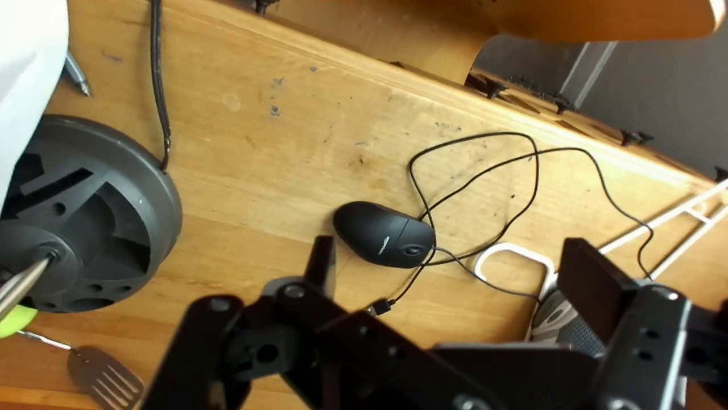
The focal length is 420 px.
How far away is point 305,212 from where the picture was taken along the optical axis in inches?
16.49

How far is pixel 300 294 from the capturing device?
0.11 metres

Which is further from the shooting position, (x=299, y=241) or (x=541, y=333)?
(x=541, y=333)

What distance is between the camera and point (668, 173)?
1.491 feet

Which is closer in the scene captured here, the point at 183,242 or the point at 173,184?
the point at 173,184

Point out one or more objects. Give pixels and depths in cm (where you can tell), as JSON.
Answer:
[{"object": "white hanger", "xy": [517, 248]}, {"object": "mouse", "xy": [381, 233], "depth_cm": 40.7}]

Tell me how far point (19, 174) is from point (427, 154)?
325 mm

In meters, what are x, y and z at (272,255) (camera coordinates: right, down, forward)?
(-0.100, 0.052, 0.438)

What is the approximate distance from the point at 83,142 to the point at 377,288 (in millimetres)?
315

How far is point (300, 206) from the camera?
0.41 metres

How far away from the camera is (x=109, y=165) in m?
0.32

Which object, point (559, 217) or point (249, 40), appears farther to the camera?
point (559, 217)

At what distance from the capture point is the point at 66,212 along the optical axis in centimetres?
30.2

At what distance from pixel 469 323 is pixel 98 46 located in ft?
1.57

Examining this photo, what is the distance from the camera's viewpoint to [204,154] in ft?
1.23

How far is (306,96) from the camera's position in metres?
0.36

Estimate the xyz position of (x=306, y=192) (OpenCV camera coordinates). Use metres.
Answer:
(-0.060, -0.014, 0.408)

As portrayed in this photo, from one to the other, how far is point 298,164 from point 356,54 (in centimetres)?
11.2
